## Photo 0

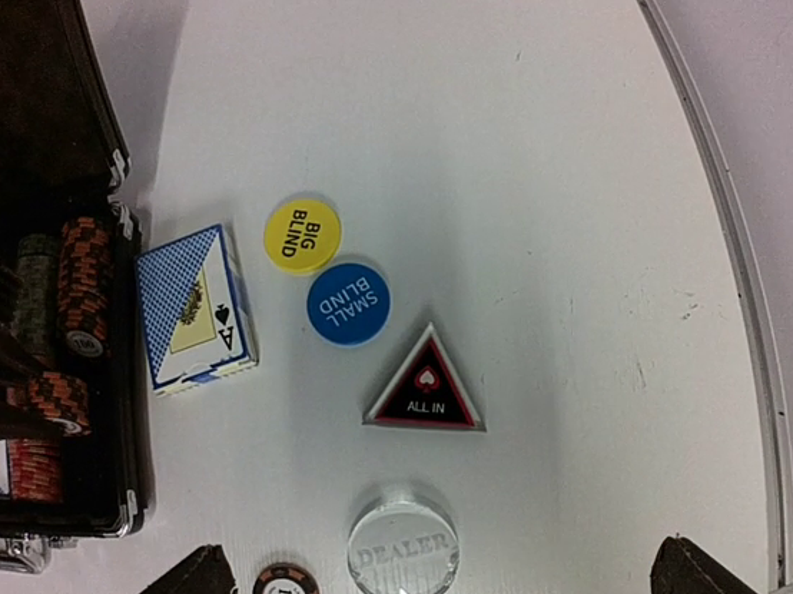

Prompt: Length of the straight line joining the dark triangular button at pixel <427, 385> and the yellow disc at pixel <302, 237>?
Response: Roughly 4.8 inches.

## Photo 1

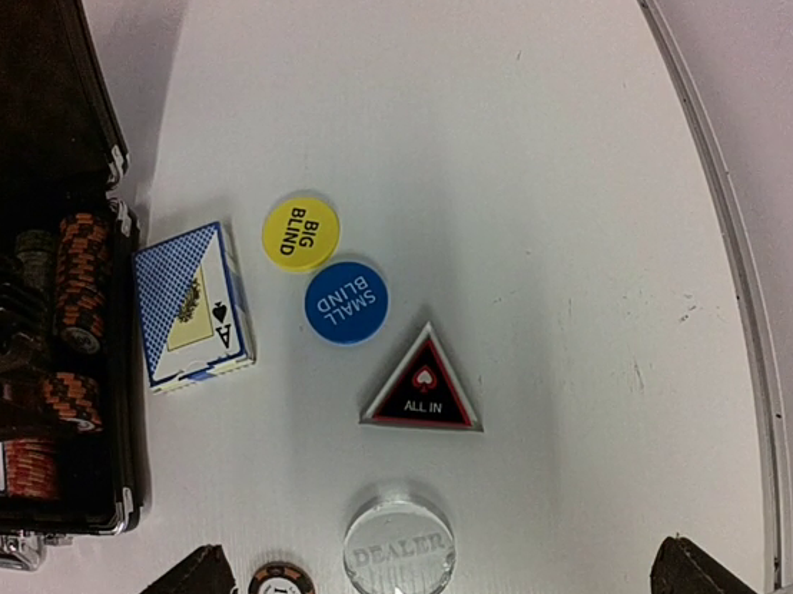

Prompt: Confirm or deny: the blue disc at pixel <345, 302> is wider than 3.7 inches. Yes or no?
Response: no

